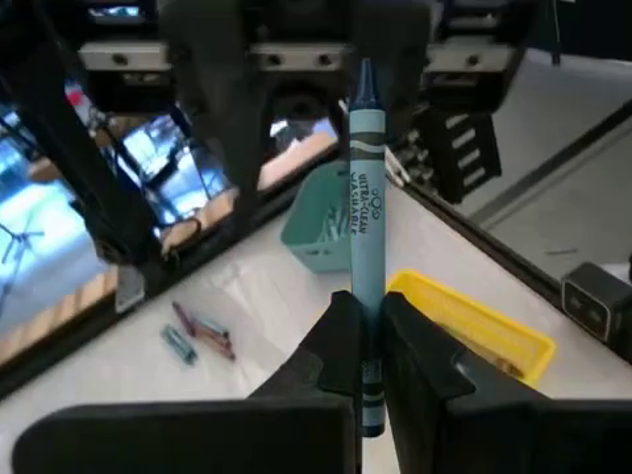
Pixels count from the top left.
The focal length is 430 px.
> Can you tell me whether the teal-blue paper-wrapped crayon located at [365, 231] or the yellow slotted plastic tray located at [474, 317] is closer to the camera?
The teal-blue paper-wrapped crayon.
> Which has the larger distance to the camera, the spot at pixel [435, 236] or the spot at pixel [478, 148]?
The spot at pixel [478, 148].
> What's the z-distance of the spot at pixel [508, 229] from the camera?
1504 mm.
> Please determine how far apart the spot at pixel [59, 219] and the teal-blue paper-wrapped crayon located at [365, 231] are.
3969 mm.
